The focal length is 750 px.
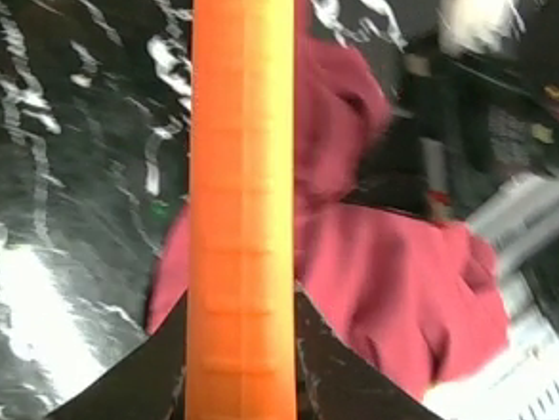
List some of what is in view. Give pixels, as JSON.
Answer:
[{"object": "hanger", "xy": [245, 115]}]

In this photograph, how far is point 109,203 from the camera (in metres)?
0.437

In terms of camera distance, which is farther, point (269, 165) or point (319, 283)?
point (319, 283)

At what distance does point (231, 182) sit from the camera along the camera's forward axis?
0.075 m

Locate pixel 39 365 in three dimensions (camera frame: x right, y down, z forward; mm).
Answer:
(-132, 85, 404)

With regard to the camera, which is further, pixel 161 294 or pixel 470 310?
pixel 470 310

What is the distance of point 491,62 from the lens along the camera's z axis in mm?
372

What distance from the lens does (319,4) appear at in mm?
531

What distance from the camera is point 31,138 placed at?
42.0 cm

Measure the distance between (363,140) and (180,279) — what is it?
148 millimetres

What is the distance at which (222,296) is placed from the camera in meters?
0.074

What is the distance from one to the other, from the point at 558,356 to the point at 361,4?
0.311m

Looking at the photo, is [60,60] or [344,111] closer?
[60,60]

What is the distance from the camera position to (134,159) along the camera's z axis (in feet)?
1.470

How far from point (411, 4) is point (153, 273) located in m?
0.293

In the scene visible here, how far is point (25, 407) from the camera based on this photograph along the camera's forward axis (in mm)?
398

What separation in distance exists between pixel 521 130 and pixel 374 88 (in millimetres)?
174

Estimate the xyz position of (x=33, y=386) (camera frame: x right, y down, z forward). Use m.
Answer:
(-0.134, 0.096, 0.402)
